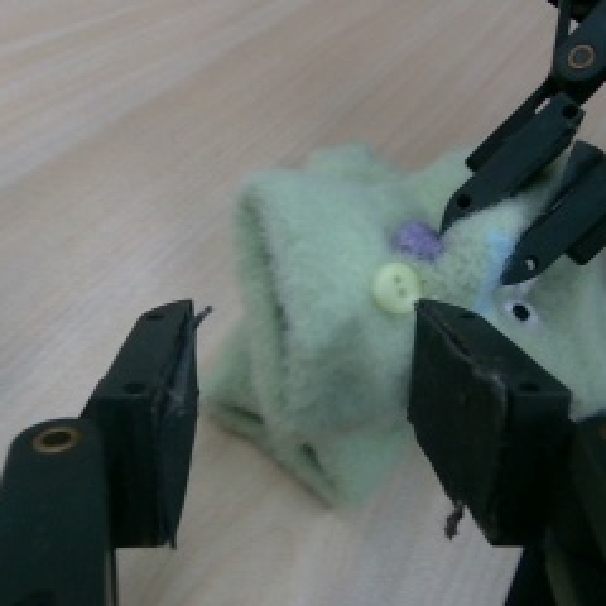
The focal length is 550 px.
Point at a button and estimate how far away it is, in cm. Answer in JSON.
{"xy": [397, 284], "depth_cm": 11.6}
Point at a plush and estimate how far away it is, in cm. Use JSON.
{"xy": [347, 256], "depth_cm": 11.5}
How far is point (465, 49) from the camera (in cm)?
29.6
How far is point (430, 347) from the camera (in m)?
0.09
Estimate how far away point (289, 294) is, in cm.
11.2
